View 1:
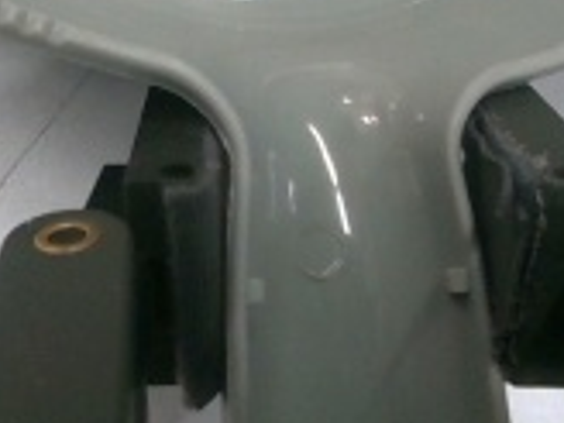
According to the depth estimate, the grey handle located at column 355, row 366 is 8 centimeters from the camera.
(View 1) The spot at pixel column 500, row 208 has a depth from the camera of 9 centimeters.
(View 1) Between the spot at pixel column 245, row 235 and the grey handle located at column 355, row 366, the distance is 2 centimeters.
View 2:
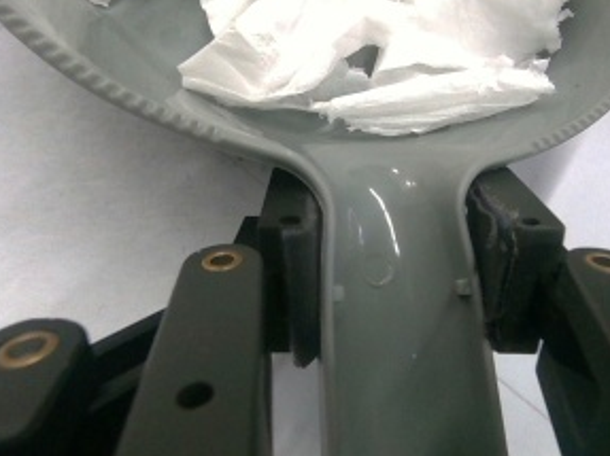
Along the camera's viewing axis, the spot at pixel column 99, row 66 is 8 centimeters out.
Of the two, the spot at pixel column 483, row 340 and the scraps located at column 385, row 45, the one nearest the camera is the spot at pixel column 483, row 340.
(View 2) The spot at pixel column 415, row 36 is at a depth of 11 centimeters.
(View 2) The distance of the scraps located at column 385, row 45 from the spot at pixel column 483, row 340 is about 7 centimeters.
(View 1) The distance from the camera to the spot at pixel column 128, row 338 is 7 centimeters.
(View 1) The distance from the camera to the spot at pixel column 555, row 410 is 13 centimeters.
